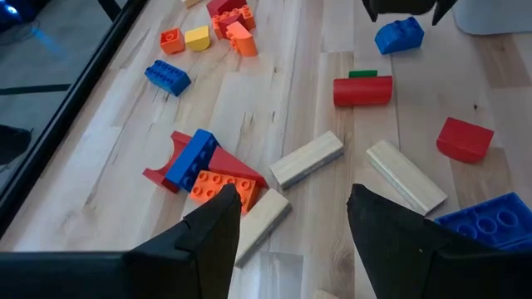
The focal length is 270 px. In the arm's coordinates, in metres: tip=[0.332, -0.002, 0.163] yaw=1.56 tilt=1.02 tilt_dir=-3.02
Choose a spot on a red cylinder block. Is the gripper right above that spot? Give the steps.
Red cylinder block: pixel (362, 90)
Where the gripper would land: (318, 281)
Gap right in the picture ~ 0.070 m
Gap up in the picture ~ 0.179 m
Picture right, in the arm's axes = (cos(yaw), sin(yaw)) = (cos(1.56), sin(1.56)) = (0.011, 1.000)
Picture up, in the arm's axes = (-sin(yaw), cos(yaw)) = (-1.000, 0.011)
Move = gap right * picture right + gap up * picture up = 0.070 * (0.011, 1.000) + 0.179 * (-1.000, 0.011) = (-0.178, 0.072) m
New position = tip + move = (0.332, -0.002) + (-0.178, 0.072) = (0.154, 0.070) m
Distance to move = sqrt((-0.178)**2 + 0.072**2) = 0.192 m
Lined up (within 0.02 m)? 0.192 >= 0.02, so no
